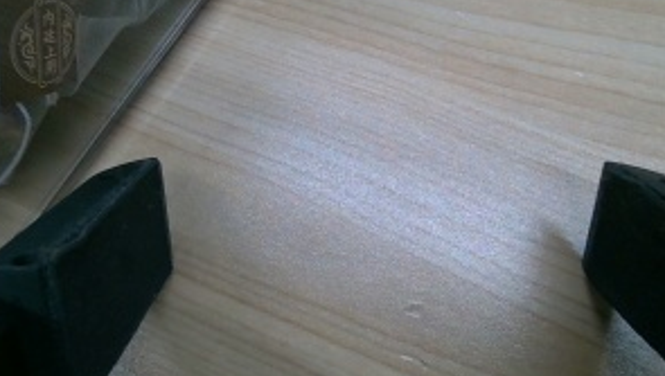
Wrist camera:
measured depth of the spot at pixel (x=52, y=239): 6.2 centimeters
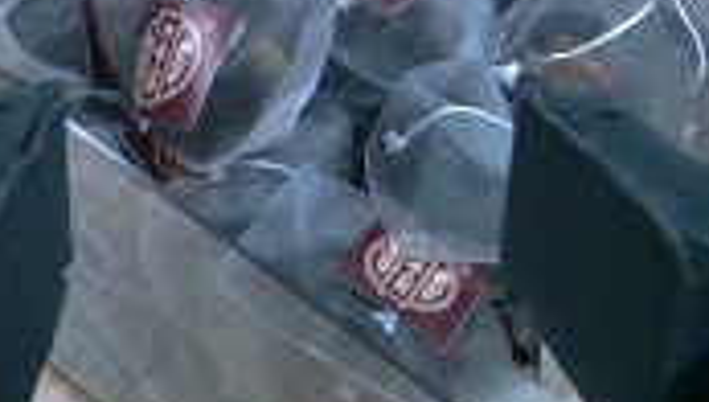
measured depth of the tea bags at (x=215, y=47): 13.5 centimeters
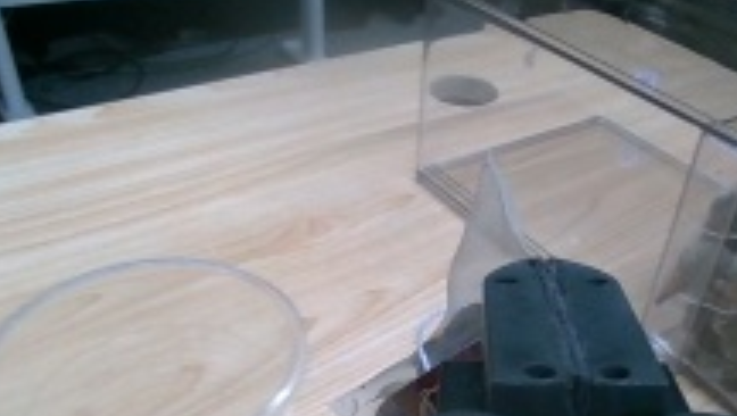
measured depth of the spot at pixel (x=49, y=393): 18.4 centimeters
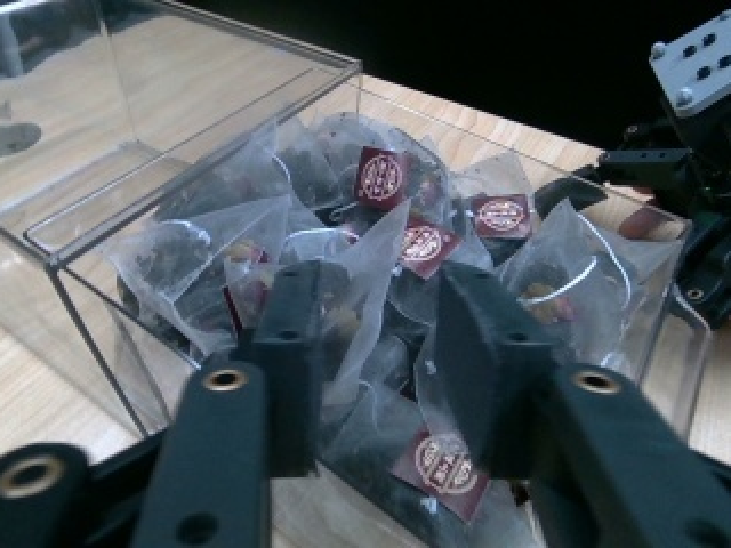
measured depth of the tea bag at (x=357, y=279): 13.6 centimeters
